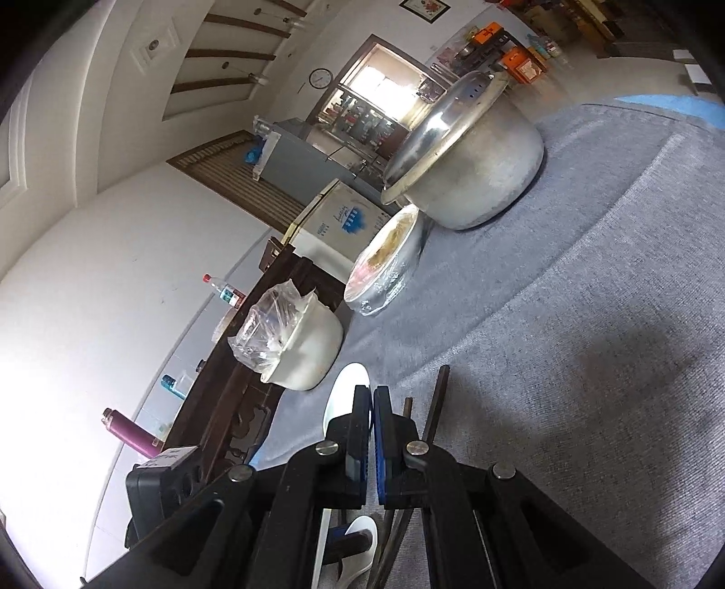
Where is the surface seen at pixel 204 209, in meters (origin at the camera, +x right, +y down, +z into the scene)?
(-1.465, -0.989, 2.046)

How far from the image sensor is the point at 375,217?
2.337 m

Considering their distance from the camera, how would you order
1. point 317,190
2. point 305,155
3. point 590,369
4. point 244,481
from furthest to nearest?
point 317,190, point 305,155, point 590,369, point 244,481

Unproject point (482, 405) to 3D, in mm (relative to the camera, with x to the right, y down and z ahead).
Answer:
(70, 52, 154)

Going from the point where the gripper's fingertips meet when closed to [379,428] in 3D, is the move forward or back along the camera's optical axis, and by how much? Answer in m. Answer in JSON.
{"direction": "back", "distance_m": 0.035}

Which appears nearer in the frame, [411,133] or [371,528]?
[371,528]

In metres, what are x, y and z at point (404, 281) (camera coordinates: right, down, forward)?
(0.049, -0.051, 0.362)

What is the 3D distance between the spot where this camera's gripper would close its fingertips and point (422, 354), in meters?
0.123

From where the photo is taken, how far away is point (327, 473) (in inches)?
2.87

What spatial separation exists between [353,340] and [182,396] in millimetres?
688

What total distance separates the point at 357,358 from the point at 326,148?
295.1 cm

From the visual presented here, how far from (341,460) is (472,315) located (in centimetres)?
16.9

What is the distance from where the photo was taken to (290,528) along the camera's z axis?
0.048 m

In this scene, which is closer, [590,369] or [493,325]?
[590,369]

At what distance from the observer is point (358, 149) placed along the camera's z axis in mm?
3227

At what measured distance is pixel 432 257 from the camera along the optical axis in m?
0.334

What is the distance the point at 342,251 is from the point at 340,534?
1708mm

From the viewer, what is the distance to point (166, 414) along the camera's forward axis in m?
1.169

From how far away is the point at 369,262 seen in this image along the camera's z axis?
0.507m

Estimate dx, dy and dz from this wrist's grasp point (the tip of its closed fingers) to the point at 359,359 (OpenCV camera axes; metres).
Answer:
(-0.012, 0.015, 0.231)

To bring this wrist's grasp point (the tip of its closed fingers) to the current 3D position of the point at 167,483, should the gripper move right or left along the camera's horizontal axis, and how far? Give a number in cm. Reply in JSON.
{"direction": "left", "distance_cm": 11.3}

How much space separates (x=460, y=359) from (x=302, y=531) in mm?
170

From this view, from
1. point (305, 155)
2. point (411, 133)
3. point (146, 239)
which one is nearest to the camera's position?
point (411, 133)

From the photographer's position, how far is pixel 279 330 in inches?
16.03

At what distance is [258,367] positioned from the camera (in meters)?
0.429

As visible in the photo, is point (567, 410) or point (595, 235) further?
point (595, 235)

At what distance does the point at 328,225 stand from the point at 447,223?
5.364 feet
